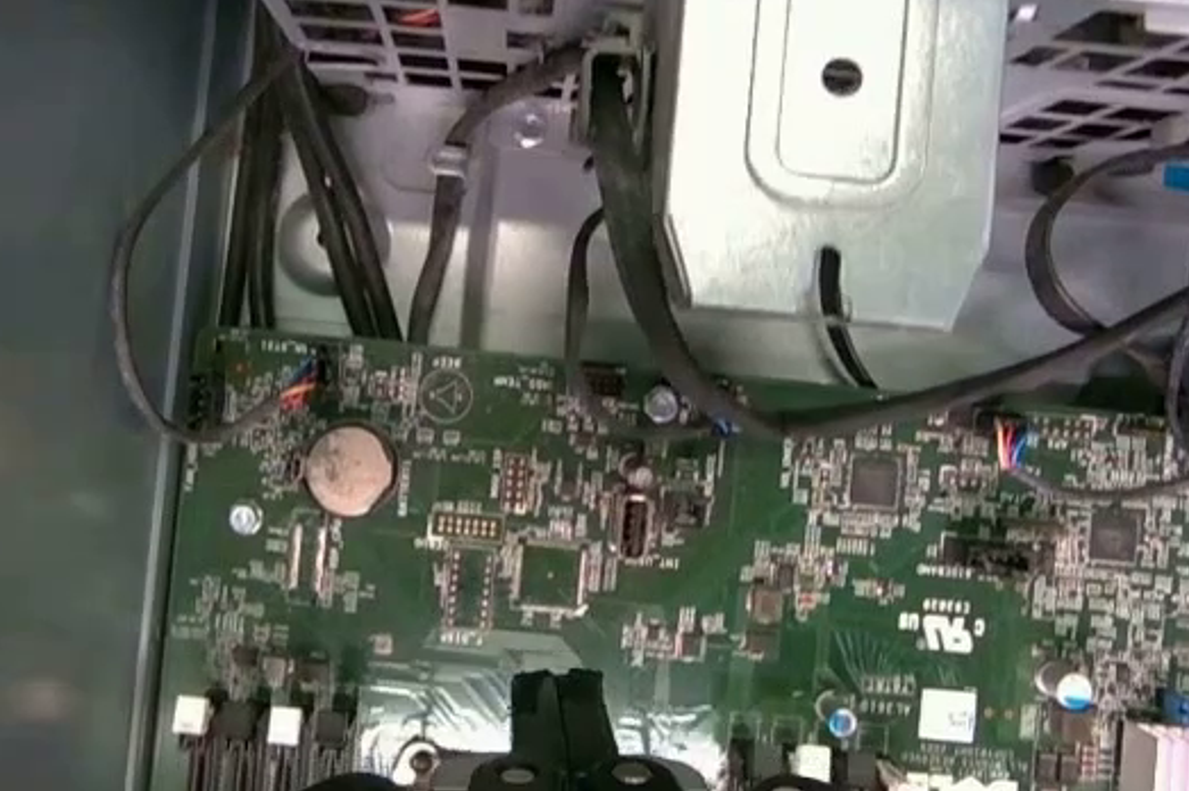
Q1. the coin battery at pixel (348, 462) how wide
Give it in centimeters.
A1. 2.2

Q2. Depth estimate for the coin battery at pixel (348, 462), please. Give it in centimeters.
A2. 20.6

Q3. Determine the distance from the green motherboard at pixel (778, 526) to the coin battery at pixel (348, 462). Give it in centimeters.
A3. 10.2

